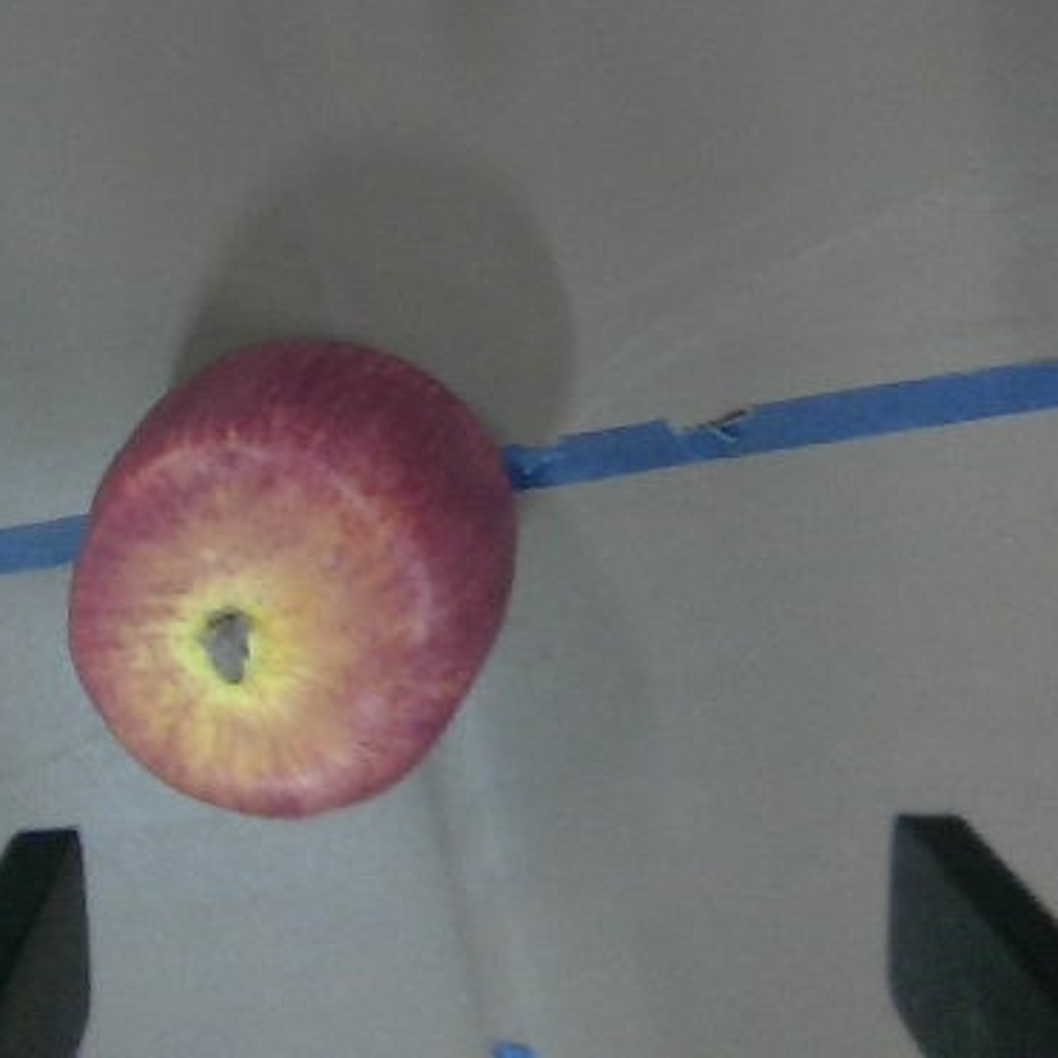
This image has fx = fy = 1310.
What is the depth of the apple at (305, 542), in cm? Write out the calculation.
Actual size ≈ 8.0 cm
Edge pixels: (182, 790), (397, 360)
Size in pixels = √((397 - 182)² + (790 - 360)²) = 481 px
Depth = focal length × actual size / size in pixels = 1310 × 8.0 / 481 = 21.8 cm
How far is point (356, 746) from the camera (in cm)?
20.3
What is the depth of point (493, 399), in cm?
25.3
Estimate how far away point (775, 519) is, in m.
0.256
